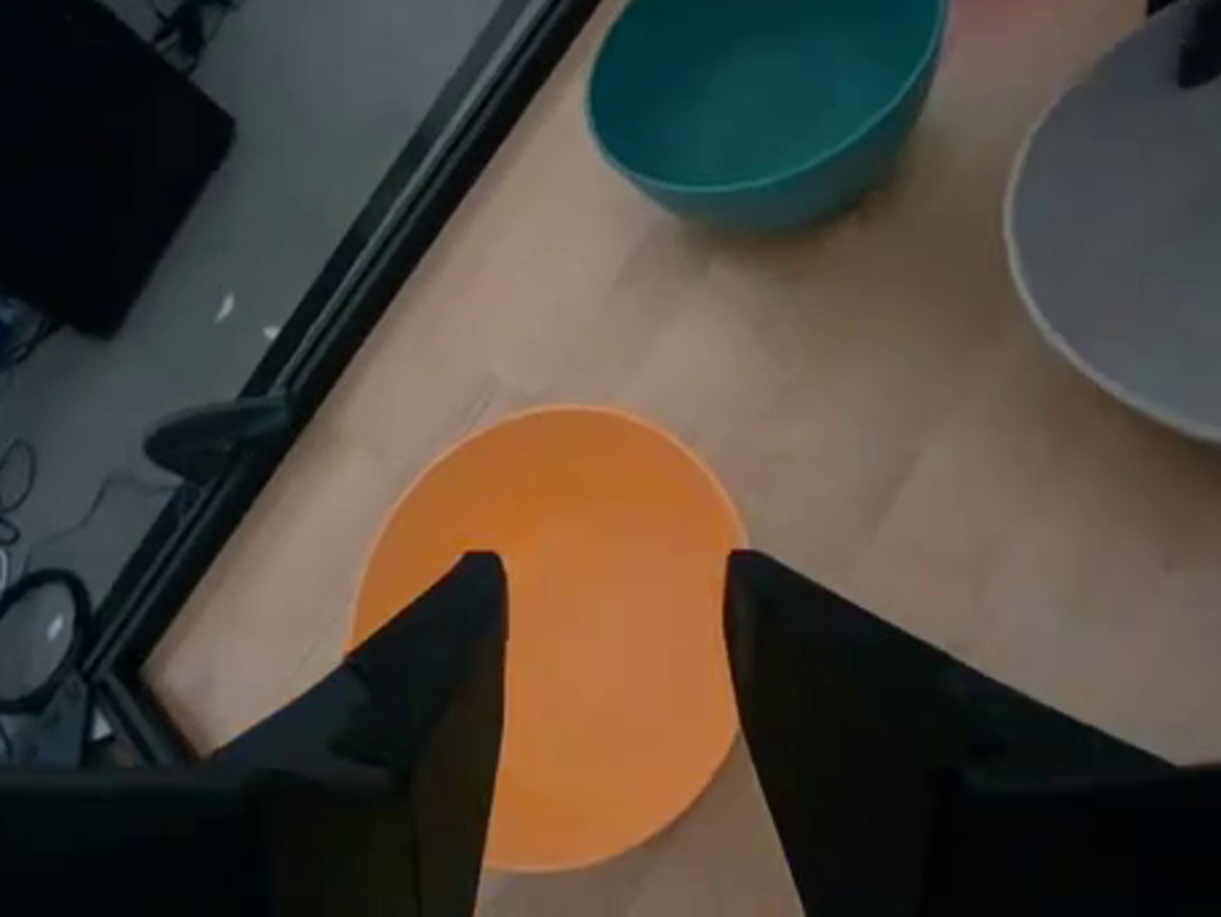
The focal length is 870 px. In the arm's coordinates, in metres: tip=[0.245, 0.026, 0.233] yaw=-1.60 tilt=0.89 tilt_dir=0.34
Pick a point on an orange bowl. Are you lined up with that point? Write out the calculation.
Orange bowl: pixel (553, 635)
Where the gripper would land if it went straight down: (857, 774)
Error right in the picture ≈ -0.120 m
Error up in the picture ≈ 0.064 m
Picture right, in the arm's axes = (cos(yaw), sin(yaw)) = (cos(-1.60), sin(-1.60)) = (-0.029, -1.000)
Picture up, in the arm's axes = (-sin(yaw), cos(yaw)) = (1.000, -0.029)
Move = error right · picture right + error up · picture up = -0.120 · (-0.029, -1.000) + 0.064 · (1.000, -0.029) = (0.067, 0.118) m
Goal = tip + move = (0.245, 0.026) + (0.067, 0.118) = (0.312, 0.144) m
Distance to move = √(0.067² + 0.118²) = 0.136 m
Lined up (within 0.02 m)? 0.136 ≥ 0.02, so no
